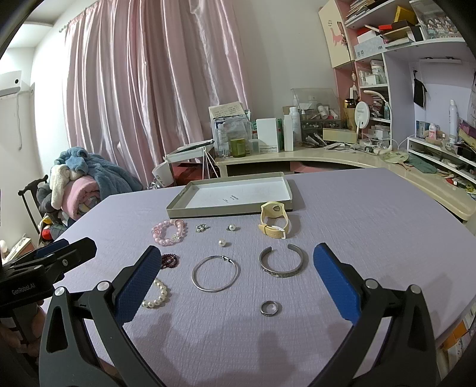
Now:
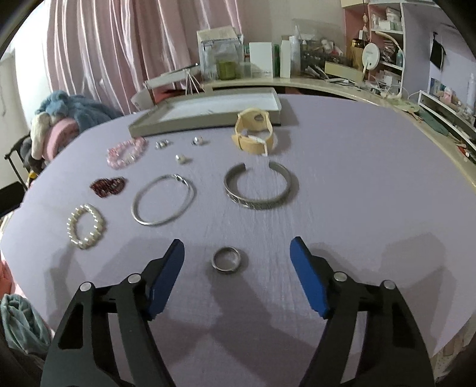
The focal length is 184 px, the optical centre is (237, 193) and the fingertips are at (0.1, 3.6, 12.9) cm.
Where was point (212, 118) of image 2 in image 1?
[239, 208]
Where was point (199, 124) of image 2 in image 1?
[229, 212]
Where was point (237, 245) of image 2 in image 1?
[274, 299]
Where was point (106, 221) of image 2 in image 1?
[169, 288]
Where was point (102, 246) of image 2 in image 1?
[171, 307]
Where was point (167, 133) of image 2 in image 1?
[202, 217]
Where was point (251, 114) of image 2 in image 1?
[271, 206]
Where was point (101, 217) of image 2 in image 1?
[164, 285]
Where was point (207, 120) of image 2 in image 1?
[235, 209]
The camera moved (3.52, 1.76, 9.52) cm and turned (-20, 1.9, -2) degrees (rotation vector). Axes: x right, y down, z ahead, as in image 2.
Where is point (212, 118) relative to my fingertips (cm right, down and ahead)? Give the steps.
Match in image 1: (239, 208)
Lens distortion: too large to triangulate
Estimated depth ≈ 28.1 cm
Right of the camera ≈ -4.1 cm
Down from the camera ≈ -12.2 cm
From the fingertips = (right, down, depth) - fingertips = (-4.1, -12.2, 28.1) - (0.1, 3.6, 12.9) = (-4.2, -15.8, 15.2) cm
Would closing now pinch that exact spot? no
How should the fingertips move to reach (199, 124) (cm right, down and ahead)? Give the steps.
Match in image 1: (229, 212)
Lens distortion: too large to triangulate
Estimated depth ≈ 29.1 cm
Right of the camera ≈ -6.5 cm
Down from the camera ≈ -11.7 cm
From the fingertips = (right, down, depth) - fingertips = (-6.5, -11.7, 29.1) - (0.1, 3.6, 12.9) = (-6.6, -15.3, 16.2) cm
Would closing now pinch that exact spot? no
